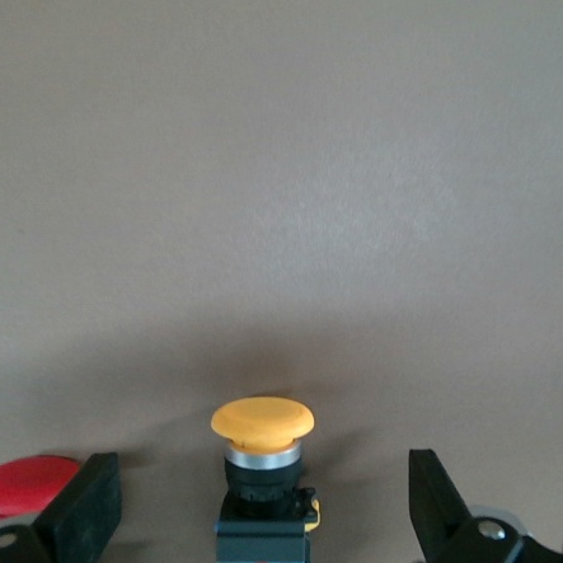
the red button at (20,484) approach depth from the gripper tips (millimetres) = 26
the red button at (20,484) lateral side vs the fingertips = left
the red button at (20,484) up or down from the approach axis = down
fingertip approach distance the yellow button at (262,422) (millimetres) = 26
